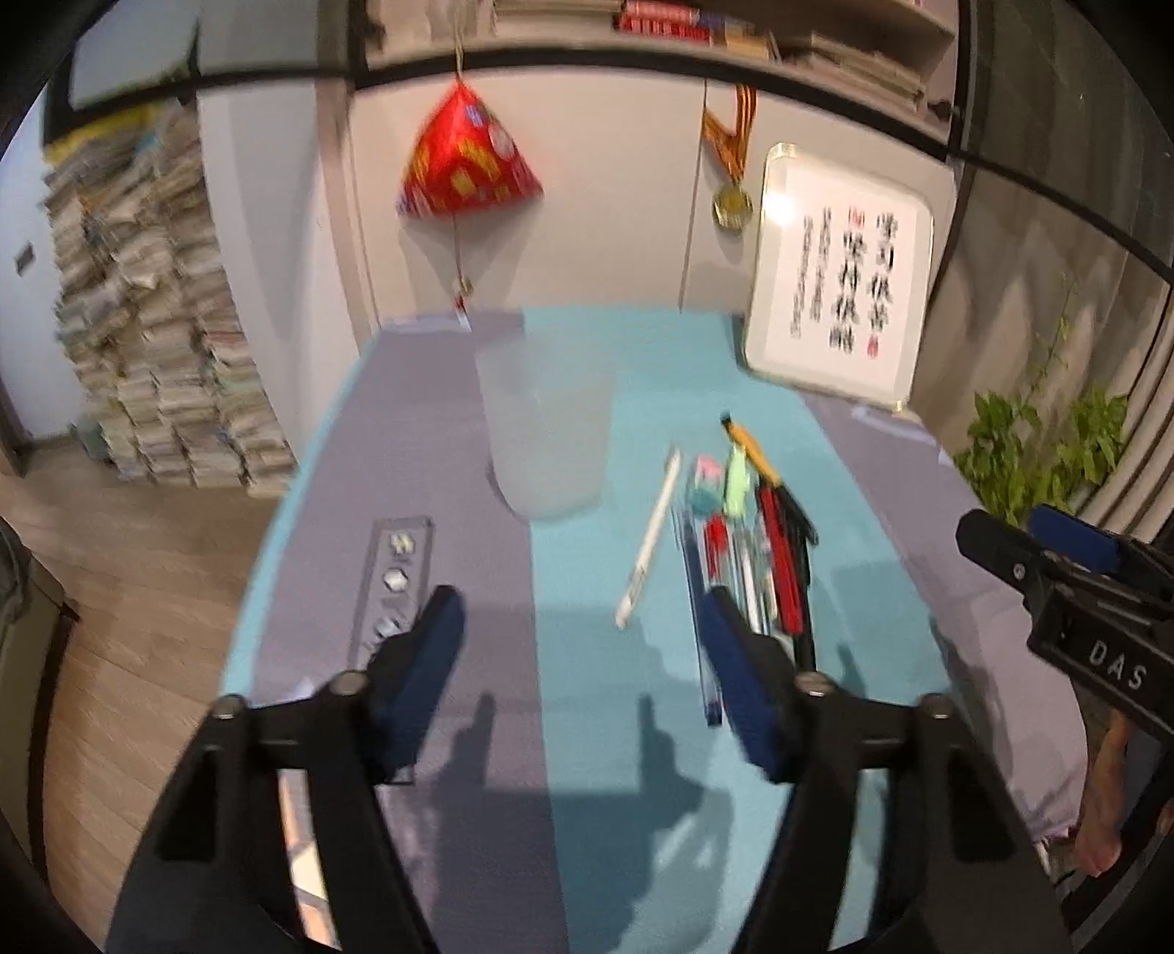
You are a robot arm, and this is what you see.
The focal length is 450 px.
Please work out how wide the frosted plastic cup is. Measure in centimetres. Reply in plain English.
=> The frosted plastic cup is approximately 6.6 cm in width.
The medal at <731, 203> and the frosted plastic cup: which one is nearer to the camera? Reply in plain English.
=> From the camera's viewpoint, the closer of the medal at <731, 203> and the frosted plastic cup is the frosted plastic cup.
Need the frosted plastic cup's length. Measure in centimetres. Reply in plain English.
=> The maximum extent of the frosted plastic cup is roughly 10.6 cm.
